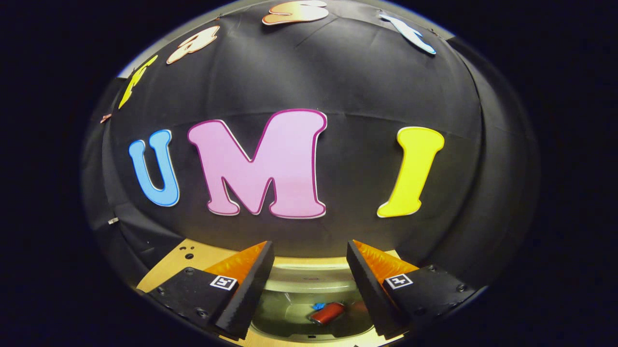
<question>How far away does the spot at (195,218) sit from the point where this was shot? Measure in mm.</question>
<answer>442 mm</answer>
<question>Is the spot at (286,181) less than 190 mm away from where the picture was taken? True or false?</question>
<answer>false</answer>
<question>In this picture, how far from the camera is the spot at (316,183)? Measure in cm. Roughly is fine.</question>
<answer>36 cm</answer>
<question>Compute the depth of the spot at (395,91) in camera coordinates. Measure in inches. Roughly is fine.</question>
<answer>10 in</answer>
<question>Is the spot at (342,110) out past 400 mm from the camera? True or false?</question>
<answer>false</answer>
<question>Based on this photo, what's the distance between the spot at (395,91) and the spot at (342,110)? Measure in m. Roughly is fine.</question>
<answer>0.14 m</answer>
